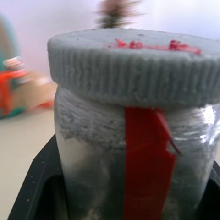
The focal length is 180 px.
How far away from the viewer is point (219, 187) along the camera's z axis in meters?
0.061

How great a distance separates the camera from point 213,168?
0.067m

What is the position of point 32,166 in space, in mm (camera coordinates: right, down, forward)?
(-28, 20, 63)

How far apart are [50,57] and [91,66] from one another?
0.056ft

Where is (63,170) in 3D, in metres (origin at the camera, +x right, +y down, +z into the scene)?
(-0.016, 0.021, 0.061)

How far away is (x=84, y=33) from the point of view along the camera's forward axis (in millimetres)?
72

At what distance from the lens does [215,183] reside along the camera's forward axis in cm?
6.2

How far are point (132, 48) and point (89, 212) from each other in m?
0.056

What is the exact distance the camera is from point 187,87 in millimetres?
52

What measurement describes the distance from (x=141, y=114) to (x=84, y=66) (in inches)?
0.87

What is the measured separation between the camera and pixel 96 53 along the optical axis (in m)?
0.051

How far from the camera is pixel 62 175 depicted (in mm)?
60

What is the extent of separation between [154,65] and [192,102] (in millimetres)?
18

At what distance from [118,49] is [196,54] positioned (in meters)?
0.024

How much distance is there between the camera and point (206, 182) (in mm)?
64

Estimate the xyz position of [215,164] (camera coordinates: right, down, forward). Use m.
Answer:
(0.040, 0.021, 0.069)

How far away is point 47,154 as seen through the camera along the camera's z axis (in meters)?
0.068
